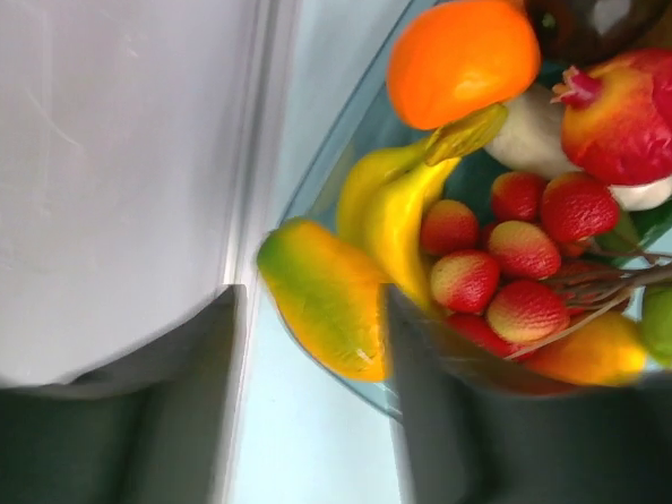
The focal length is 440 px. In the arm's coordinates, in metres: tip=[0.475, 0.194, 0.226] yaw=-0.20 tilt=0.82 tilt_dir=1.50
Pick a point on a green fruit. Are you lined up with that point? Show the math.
Green fruit: pixel (657, 305)
Spot straight below the gripper: (333, 256)
Gap right in the picture ≈ 0.169 m
Gap up in the picture ≈ -0.026 m
Picture right, in the arm's axes = (cos(yaw), sin(yaw)) = (cos(-0.20), sin(-0.20)) = (0.980, -0.199)
Picture up, in the arm's axes = (-sin(yaw), cos(yaw)) = (0.199, 0.980)
Move = gap right × picture right + gap up × picture up = 0.169 × (0.980, -0.199) + (-0.026) × (0.199, 0.980) = (0.160, -0.059) m
New position = tip + move = (0.475, 0.194) + (0.160, -0.059) = (0.635, 0.135) m
Distance to move = √(0.160² + (-0.059)²) = 0.171 m
Lined up (within 0.02 m)? 0.171 ≥ 0.02, so no
